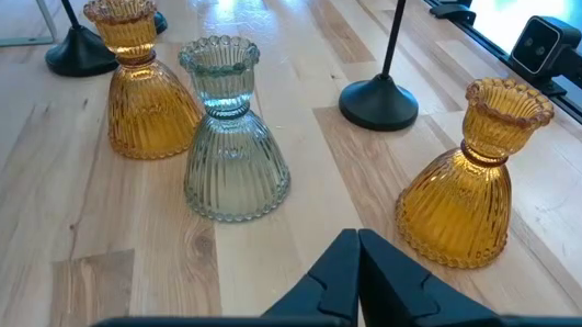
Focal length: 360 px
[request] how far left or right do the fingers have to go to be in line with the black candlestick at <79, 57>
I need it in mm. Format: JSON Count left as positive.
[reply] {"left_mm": 243}
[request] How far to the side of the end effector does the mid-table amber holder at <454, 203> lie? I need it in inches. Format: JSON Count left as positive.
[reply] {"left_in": -2.4}
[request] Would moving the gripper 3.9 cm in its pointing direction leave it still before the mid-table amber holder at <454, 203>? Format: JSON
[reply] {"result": true}
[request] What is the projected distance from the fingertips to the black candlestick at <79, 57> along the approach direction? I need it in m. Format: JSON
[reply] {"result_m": 0.253}
